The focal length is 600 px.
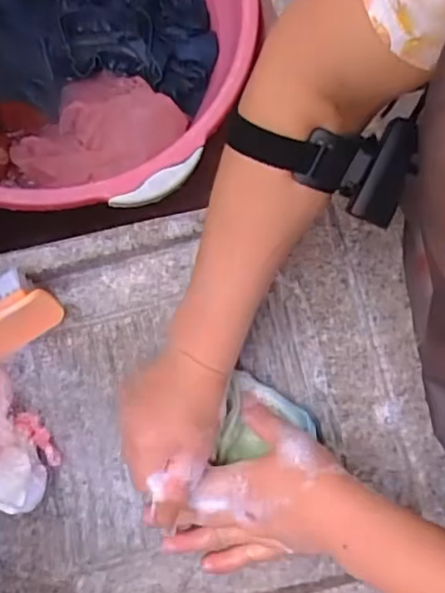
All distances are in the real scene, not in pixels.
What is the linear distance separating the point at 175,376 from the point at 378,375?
17.8 cm

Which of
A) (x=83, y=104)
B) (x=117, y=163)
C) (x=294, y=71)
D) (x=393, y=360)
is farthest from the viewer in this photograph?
(x=83, y=104)

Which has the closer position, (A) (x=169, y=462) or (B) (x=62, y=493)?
(A) (x=169, y=462)

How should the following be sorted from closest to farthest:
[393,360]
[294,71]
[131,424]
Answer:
[294,71]
[131,424]
[393,360]

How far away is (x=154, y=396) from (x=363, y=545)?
0.564ft

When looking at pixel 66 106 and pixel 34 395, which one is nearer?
pixel 34 395

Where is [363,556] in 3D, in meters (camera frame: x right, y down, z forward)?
(0.091, 0.170, 0.407)

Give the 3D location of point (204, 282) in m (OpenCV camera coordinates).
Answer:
(-0.014, -0.010, 0.434)

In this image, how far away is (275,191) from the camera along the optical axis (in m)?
0.388

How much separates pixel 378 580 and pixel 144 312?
0.284m

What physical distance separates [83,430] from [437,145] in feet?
1.253

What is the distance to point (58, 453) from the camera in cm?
52.8

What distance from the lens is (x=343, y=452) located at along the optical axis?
0.512 meters

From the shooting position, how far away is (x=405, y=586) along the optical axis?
387 millimetres

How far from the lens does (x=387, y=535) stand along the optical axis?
0.401 meters

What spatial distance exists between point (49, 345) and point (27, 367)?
28 millimetres

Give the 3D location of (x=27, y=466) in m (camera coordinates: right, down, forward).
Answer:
(-0.161, 0.139, 0.490)

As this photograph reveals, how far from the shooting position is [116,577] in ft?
1.688

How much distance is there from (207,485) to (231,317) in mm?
139

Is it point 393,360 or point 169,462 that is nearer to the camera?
point 169,462

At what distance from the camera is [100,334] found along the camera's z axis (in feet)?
1.820

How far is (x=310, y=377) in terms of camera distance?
1.721ft

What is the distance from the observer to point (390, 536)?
15.76 inches
